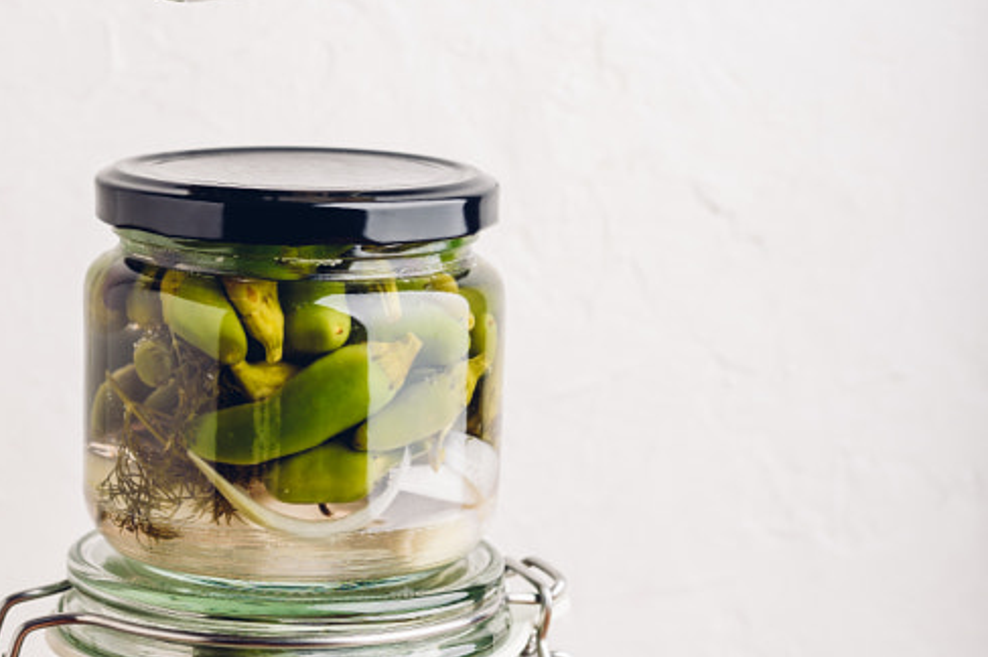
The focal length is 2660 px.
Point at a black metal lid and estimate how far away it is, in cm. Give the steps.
Pixel: (297, 195)
Edge pixels: (98, 195), (496, 199)
Size in the image = √((496 − 98)² + (199 − 195)²) = 398 px
Real size ≈ 8.1 cm
Depth = focal length × real size ÷ size in the image = 2660 × 8.1 ÷ 398 = 54.1 cm
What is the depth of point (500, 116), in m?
0.748
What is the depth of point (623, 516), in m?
0.769
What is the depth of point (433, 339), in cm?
53.4
